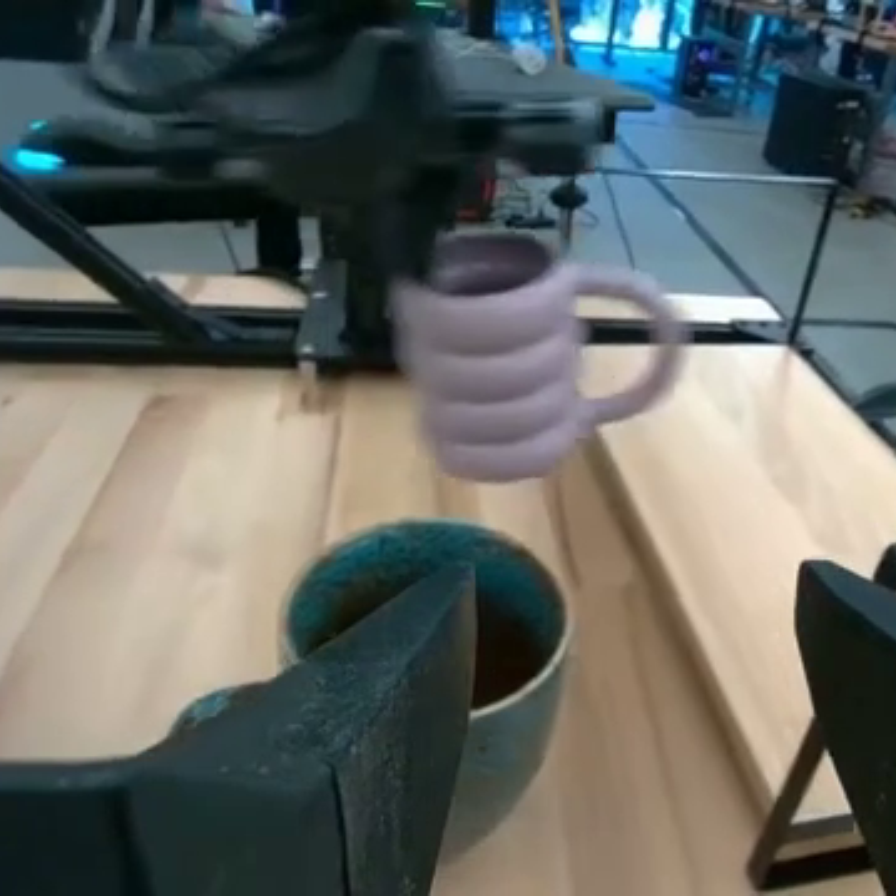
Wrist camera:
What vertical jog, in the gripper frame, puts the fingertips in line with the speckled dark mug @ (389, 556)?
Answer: down: 9.5 cm
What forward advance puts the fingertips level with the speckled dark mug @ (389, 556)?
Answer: 19.0 cm
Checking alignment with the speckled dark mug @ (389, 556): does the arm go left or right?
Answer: left
